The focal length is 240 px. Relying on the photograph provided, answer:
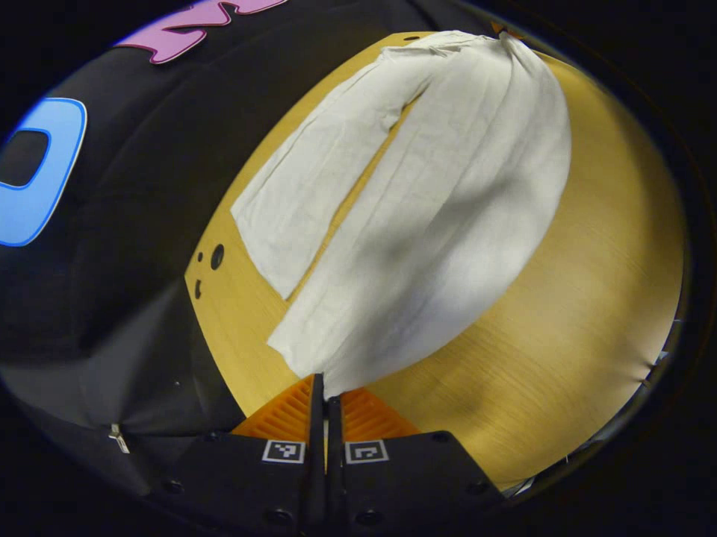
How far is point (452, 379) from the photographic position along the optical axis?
152 millimetres

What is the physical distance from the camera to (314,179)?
0.951 ft

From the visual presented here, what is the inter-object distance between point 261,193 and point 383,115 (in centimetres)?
23.3

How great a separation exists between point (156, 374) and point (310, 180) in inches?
22.90

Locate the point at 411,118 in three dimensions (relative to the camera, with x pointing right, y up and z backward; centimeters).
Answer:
(6.8, 19.9, -22.4)

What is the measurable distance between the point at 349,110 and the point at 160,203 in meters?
0.375

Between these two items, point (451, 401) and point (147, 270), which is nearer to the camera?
point (451, 401)

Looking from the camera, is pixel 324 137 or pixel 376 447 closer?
pixel 376 447

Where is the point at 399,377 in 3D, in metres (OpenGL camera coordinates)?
(0.037, -0.100, -0.176)

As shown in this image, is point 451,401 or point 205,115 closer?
point 451,401

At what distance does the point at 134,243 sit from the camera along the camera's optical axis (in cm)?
29.8

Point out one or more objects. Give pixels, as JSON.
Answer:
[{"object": "wooden table", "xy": [582, 298]}]

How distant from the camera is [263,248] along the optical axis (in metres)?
0.318

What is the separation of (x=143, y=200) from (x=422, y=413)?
520 mm

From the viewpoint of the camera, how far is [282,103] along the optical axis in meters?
0.373

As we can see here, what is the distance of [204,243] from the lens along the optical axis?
0.437 meters

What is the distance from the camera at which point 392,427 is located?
7.9 cm

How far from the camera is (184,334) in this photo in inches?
17.22
